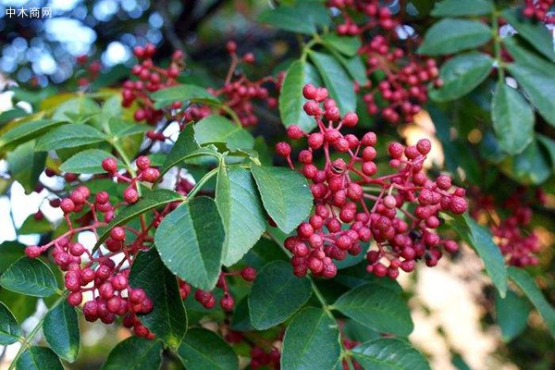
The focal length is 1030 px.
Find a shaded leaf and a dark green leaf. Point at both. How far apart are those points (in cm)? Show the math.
Shaded leaf: at (192, 242), depth: about 32.7 cm
Dark green leaf: at (160, 298), depth: about 35.3 cm
Difference across the image: about 2.4 cm
Depth difference = 35.3 - 32.7 = 2.6 cm
Straight-line distance = sqrt(difference across the image^2 + depth difference^2) = sqrt(2.4^2 + 2.6^2) = 3.5 cm
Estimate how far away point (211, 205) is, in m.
0.333
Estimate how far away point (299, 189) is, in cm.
36.1
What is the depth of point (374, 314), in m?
0.415
